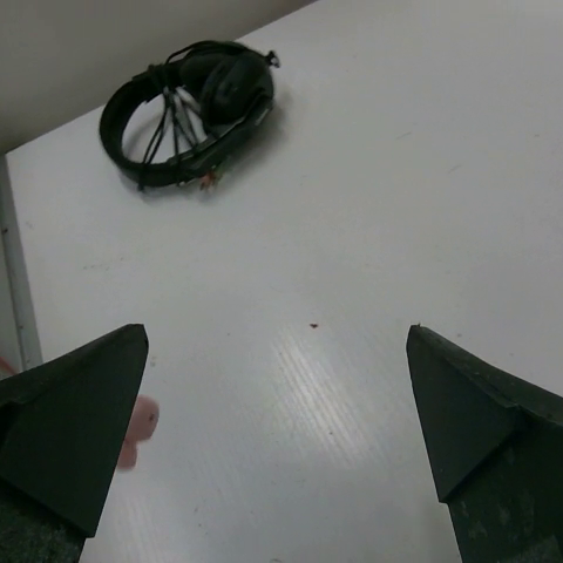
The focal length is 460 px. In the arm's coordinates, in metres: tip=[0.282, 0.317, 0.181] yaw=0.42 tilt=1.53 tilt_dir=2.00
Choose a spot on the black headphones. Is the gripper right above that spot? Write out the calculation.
Black headphones: at (225, 75)
Spot straight below the gripper: (338, 472)
Error right in the picture ≈ -0.077 m
Error up in the picture ≈ 0.332 m
Picture right, in the arm's axes = (cos(yaw), sin(yaw)) = (cos(0.42), sin(0.42)) = (0.913, 0.408)
Picture up, in the arm's axes = (-sin(yaw), cos(yaw)) = (-0.408, 0.913)
Move = error right × picture right + error up × picture up = -0.077 × (0.913, 0.408) + 0.332 × (-0.408, 0.913) = (-0.206, 0.272) m
New position = tip + move = (0.282, 0.317) + (-0.206, 0.272) = (0.076, 0.589) m
Length of the move = √((-0.206)² + 0.272²) = 0.341 m
Lined up (within 0.02 m)? 0.341 ≥ 0.02, so no
